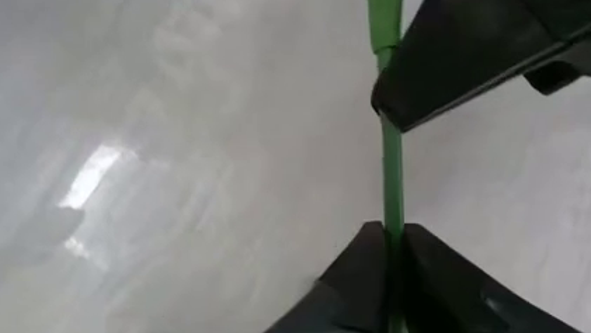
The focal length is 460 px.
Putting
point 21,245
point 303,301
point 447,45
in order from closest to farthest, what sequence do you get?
point 303,301 → point 447,45 → point 21,245

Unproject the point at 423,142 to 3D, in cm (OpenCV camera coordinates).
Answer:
(6.7, -1.3, 23.3)

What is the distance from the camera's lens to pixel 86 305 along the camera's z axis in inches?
7.68

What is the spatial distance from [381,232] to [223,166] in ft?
0.417

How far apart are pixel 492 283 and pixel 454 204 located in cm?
17.0

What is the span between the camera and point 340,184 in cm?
22.3

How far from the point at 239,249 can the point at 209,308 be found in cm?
2.8

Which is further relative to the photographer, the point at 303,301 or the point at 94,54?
the point at 94,54

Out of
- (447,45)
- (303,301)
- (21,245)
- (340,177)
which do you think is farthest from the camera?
(340,177)

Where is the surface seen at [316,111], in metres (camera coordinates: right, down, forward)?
(0.011, -0.027, 0.226)

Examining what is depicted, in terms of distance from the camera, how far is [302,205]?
0.714 ft

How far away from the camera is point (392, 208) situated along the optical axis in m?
0.101

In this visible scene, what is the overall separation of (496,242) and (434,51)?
0.570 feet

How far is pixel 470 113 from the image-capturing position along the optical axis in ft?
0.789

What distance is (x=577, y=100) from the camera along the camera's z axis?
25.5 cm

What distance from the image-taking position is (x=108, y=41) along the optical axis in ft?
0.695

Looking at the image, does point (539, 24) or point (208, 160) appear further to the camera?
point (208, 160)

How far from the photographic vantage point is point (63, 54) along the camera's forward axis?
0.208 meters

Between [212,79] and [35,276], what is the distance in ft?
0.357

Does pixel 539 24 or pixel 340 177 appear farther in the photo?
pixel 340 177

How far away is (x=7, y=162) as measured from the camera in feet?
0.649

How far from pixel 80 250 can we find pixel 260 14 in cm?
13.3

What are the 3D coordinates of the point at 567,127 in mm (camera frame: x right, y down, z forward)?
(162, -24, 252)
